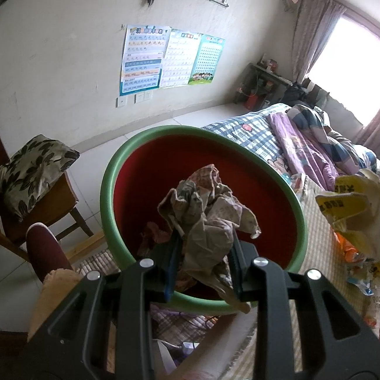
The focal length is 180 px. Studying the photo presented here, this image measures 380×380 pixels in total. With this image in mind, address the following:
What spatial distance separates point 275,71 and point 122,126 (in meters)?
2.461

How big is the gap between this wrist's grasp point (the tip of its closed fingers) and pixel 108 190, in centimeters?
9.3

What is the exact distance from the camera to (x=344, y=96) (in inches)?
63.21

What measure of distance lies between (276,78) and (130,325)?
288.7 cm

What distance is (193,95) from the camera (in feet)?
6.023

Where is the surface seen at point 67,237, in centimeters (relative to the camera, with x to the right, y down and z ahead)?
(-71.5, 27.7, 84.3)

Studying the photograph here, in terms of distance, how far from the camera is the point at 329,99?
71.00 inches

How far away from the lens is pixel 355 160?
98.6cm

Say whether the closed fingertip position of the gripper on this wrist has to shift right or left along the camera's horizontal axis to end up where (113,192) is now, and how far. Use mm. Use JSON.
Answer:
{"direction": "left", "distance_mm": 82}

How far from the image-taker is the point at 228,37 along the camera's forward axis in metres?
1.411

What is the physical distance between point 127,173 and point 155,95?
1535mm

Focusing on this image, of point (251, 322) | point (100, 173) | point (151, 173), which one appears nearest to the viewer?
point (251, 322)

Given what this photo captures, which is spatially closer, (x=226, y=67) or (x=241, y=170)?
(x=241, y=170)

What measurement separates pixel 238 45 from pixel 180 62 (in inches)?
35.74

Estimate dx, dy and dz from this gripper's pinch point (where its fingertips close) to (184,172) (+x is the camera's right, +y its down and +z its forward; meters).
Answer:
(-0.020, -0.058, 0.163)

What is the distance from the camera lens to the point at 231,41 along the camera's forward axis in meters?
1.492

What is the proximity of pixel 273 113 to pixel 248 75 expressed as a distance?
1.422 meters

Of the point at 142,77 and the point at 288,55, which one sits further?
the point at 288,55

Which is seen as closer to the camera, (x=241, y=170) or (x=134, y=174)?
(x=134, y=174)

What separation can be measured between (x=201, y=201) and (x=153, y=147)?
0.158 meters

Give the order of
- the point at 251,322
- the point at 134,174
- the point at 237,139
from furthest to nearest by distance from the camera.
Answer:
the point at 237,139 → the point at 134,174 → the point at 251,322

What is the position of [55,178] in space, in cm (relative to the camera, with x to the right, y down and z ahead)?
(-55.9, -4.0, 58.7)

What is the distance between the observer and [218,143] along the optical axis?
0.889ft

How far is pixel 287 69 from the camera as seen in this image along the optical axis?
6.594 feet

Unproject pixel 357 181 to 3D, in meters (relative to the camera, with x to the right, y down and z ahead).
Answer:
(0.124, -0.005, 0.091)

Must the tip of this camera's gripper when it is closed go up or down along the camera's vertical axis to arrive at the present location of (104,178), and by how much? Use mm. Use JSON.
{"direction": "up", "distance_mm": 41}

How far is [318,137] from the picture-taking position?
120.1cm
